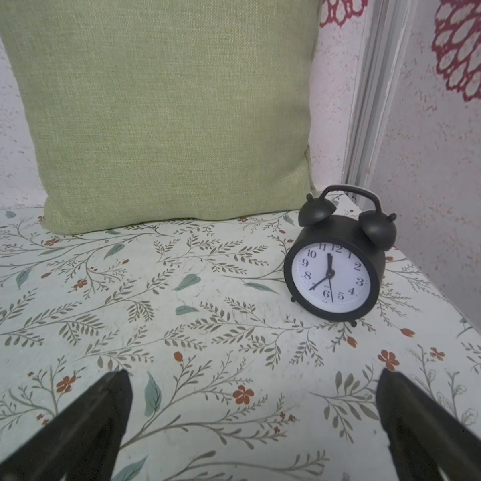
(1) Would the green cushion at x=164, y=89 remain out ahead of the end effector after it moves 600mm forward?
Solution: no
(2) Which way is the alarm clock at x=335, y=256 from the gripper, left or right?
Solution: right
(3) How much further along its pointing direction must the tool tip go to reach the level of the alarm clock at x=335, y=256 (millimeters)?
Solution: 145mm
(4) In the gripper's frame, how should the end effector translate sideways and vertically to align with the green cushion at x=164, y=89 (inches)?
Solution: left 4.0in, up 3.5in
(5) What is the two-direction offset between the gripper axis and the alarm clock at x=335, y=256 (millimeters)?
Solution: right 72mm, down 35mm
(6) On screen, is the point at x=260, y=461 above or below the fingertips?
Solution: below
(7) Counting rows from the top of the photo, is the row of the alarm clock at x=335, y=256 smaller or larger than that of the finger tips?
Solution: smaller
